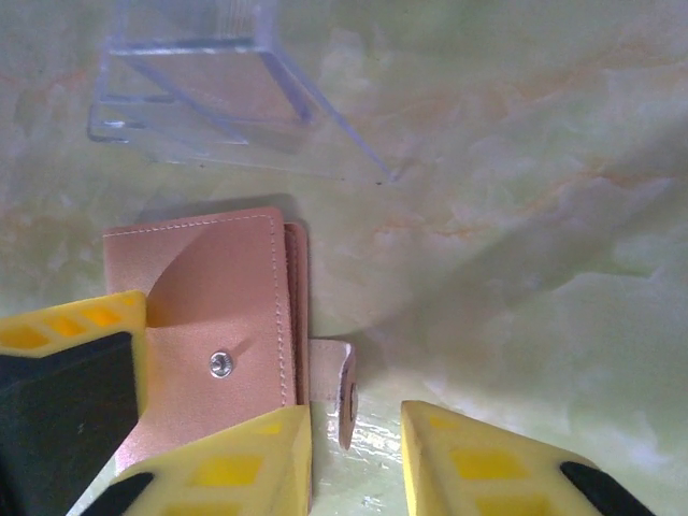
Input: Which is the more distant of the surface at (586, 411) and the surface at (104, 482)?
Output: The surface at (104, 482) is the more distant one.
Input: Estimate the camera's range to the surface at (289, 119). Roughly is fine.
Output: Maybe 15 cm.
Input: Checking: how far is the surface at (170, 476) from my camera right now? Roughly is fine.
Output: It's roughly 6 cm from the lens.
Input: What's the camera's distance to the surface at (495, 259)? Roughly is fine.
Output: Estimated at 13 cm.
